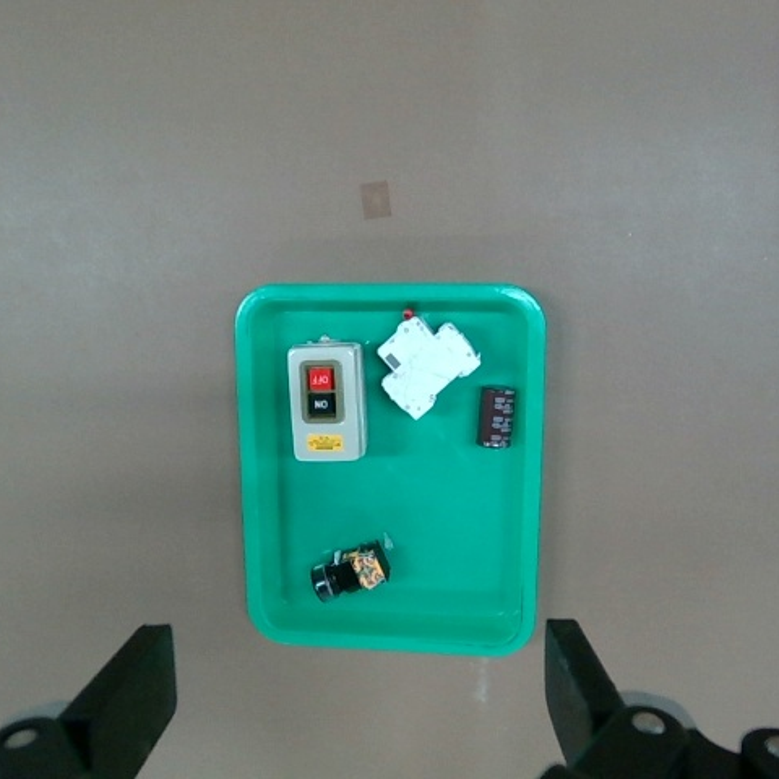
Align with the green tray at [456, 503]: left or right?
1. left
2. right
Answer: 2
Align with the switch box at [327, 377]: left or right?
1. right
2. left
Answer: 2
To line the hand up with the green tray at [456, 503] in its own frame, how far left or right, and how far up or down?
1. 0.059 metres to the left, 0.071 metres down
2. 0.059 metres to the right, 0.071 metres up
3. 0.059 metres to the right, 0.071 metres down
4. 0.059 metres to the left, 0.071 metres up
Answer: 3
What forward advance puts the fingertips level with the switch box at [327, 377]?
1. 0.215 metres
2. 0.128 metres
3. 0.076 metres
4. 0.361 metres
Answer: 4
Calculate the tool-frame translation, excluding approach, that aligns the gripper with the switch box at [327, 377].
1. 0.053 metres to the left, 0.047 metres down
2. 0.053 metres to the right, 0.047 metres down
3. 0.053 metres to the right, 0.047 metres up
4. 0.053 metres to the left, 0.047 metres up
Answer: 4
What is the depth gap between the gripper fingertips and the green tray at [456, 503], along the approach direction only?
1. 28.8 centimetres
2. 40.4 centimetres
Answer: 2
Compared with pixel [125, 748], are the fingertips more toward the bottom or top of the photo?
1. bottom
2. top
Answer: 2
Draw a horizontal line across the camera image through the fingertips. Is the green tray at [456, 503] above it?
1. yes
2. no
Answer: 1
